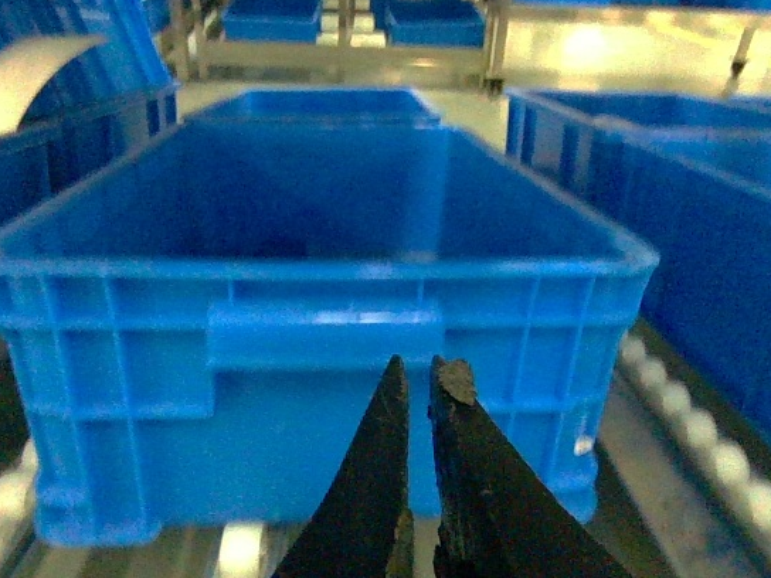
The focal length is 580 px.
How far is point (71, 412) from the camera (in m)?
0.26
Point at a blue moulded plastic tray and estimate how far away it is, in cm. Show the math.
Pixel: (204, 309)
Edge pixels: (6, 338), (638, 304)
Size in the image = √((638 - 6)² + (338 - 304)²) = 633 px
True size ≈ 29.1 cm
Depth = focal length · true size / size in the image = 580 · 29.1 / 633 = 26.7 cm
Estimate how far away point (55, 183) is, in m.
0.63
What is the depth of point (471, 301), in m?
0.26
